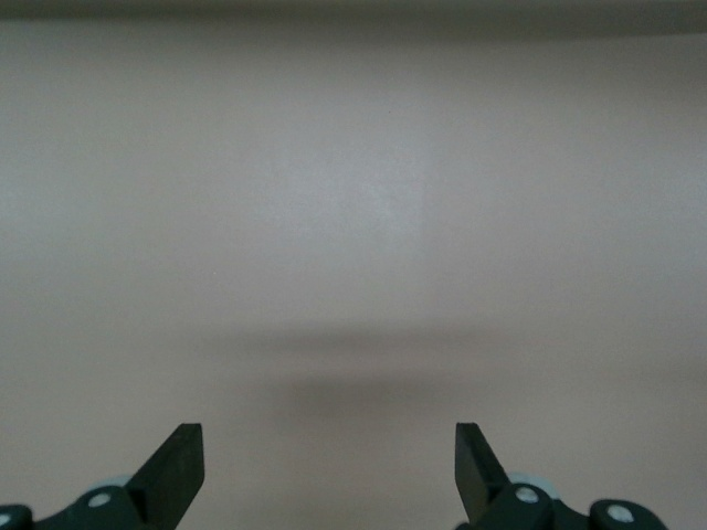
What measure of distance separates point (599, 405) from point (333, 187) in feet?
1.488

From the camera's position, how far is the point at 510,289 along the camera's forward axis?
555mm

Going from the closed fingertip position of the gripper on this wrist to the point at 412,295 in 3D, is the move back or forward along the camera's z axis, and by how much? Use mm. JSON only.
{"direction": "forward", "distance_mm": 392}

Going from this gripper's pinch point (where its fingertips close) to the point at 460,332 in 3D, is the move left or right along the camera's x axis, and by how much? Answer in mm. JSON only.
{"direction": "right", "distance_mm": 145}

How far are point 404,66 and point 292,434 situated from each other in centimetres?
50.0

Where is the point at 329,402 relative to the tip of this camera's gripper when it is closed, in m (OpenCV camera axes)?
(-0.026, 0.113, 0.400)

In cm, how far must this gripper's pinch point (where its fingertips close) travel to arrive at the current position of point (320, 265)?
39.8

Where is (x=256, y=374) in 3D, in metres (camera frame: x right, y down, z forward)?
(-0.132, 0.138, 0.563)

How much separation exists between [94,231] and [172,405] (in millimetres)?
251

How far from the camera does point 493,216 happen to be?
551 millimetres

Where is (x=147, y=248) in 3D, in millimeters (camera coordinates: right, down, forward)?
(-273, -27, 555)

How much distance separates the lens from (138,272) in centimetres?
55.7

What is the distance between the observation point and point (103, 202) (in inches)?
21.76

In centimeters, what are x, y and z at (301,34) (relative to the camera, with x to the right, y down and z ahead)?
(-7.1, -29.9, 54.0)

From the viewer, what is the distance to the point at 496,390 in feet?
1.843

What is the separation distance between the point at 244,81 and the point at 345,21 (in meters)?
0.148

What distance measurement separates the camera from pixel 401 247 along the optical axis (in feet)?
1.815

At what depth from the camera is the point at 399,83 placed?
1.781 ft

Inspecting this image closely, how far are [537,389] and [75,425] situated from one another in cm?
61.7

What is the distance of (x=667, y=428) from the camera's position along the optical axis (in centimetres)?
56.3

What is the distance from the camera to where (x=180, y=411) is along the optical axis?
1.856 ft

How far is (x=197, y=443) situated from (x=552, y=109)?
0.566 m
